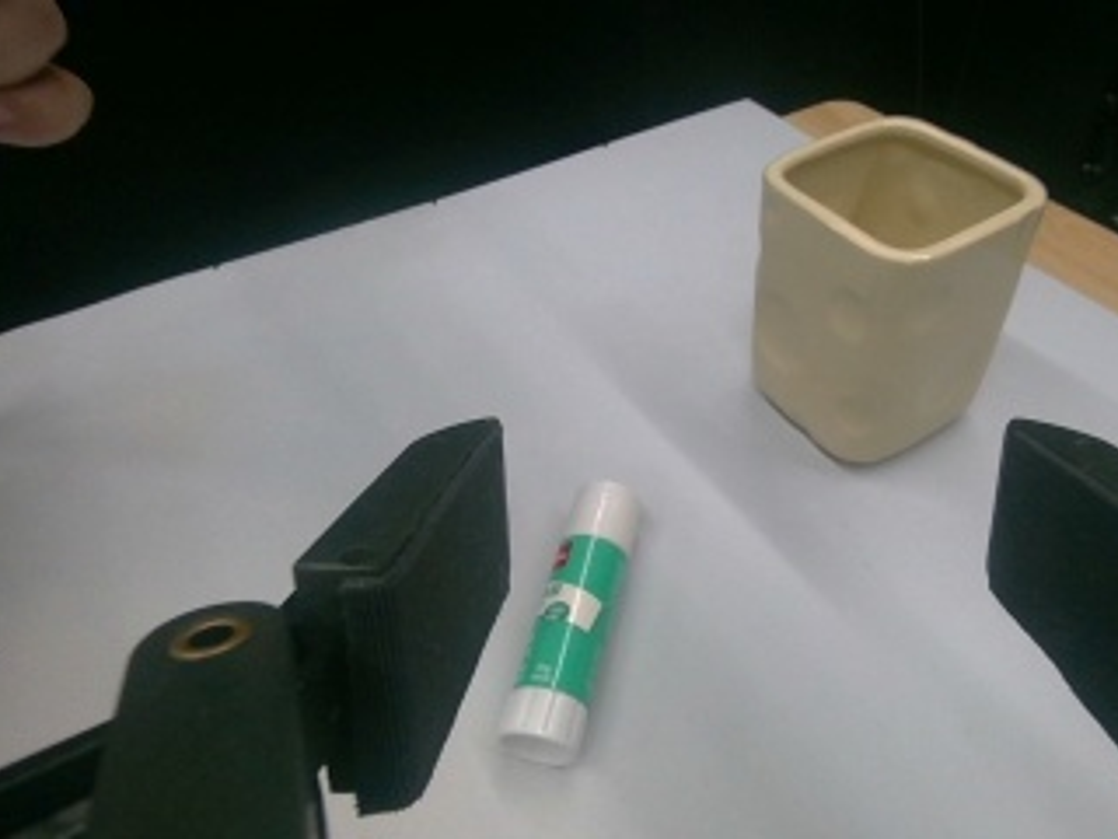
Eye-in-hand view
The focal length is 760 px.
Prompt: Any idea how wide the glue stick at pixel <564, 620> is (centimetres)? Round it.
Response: Best guess: 2 cm.

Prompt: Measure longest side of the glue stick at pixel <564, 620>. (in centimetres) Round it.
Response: I'd put the glue stick at pixel <564, 620> at 10 cm.

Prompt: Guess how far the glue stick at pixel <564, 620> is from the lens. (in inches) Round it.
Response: The camera is 10 in from the glue stick at pixel <564, 620>.

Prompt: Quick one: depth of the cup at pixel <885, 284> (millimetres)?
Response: Roughly 247 mm from the viewpoint.

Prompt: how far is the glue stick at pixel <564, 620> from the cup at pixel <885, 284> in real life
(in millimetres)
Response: Roughly 151 mm in a straight line.

